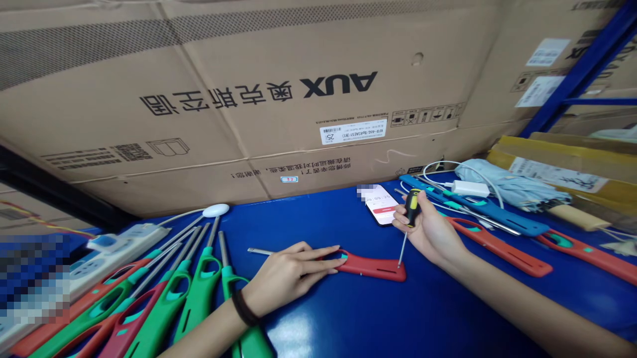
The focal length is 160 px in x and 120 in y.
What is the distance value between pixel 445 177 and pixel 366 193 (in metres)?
0.330

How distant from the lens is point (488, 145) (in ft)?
1.550

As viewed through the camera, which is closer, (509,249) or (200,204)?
(509,249)

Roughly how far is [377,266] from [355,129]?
33.0 cm

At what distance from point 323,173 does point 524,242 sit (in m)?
0.416

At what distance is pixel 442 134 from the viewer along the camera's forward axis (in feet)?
1.302

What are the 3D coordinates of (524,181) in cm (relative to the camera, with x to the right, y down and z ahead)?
(43.1, 0.7, 34.5)

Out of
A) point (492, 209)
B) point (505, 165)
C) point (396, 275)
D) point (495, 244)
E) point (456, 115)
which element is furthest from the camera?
point (505, 165)

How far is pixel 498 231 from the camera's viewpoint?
299 mm

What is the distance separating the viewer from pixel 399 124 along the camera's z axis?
0.347m

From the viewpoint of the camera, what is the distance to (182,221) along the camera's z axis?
40.7 cm

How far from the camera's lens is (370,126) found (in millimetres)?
340

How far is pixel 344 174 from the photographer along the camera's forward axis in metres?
0.436

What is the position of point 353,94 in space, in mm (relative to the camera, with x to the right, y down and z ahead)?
(53, -204, 289)

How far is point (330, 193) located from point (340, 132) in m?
0.228

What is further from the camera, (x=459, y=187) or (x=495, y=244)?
(x=459, y=187)

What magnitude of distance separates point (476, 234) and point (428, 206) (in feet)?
0.481

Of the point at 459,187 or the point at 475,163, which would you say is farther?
the point at 475,163

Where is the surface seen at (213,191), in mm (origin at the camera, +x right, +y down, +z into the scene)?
(-275, 40, 398)

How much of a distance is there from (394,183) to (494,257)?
0.884ft

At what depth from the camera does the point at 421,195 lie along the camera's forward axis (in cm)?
25.4

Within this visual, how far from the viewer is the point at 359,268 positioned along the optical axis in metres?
0.243

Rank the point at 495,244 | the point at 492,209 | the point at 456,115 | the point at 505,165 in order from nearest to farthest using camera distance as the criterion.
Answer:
1. the point at 495,244
2. the point at 492,209
3. the point at 456,115
4. the point at 505,165
